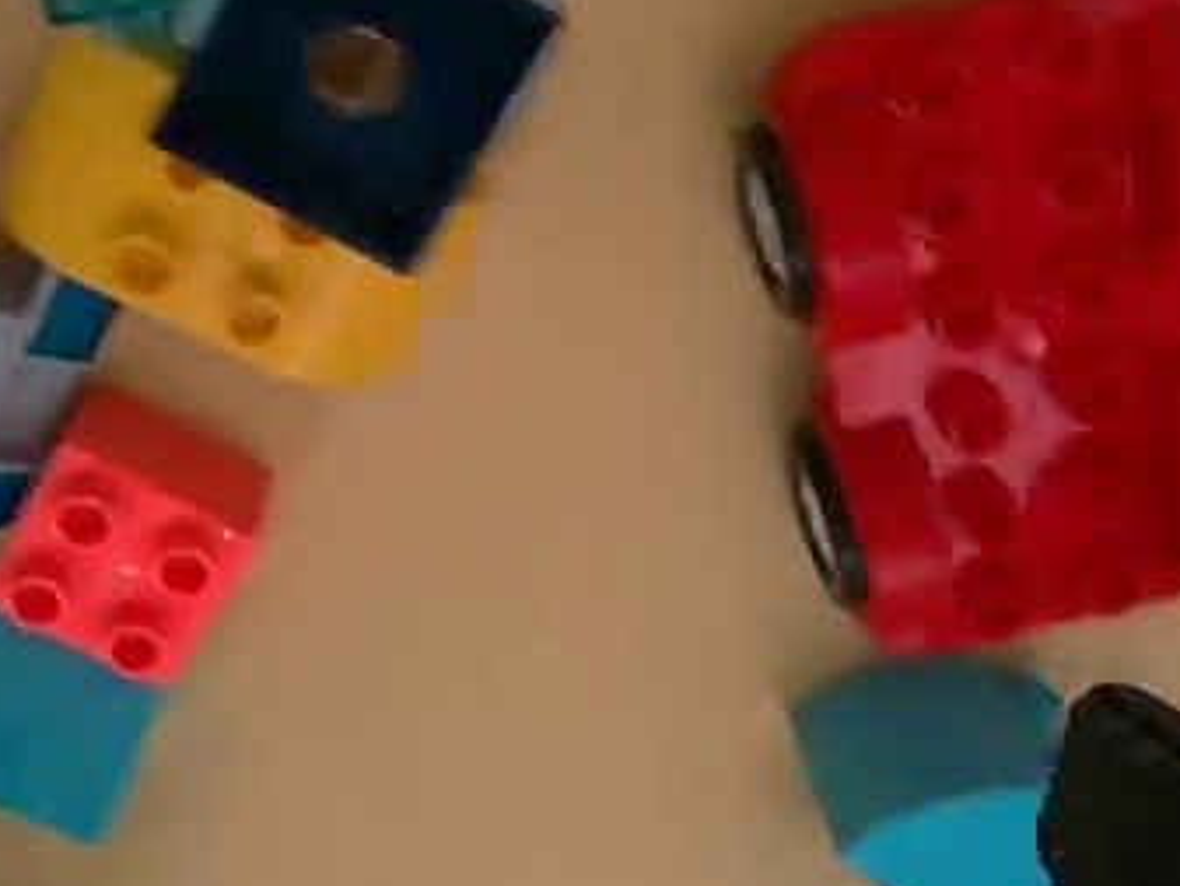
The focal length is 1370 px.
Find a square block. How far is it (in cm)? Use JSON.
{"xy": [358, 61], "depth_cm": 14.7}
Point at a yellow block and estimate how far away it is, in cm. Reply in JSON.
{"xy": [127, 218], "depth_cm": 18.4}
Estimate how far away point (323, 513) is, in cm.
22.2
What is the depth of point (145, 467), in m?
0.201
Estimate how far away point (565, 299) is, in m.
0.206
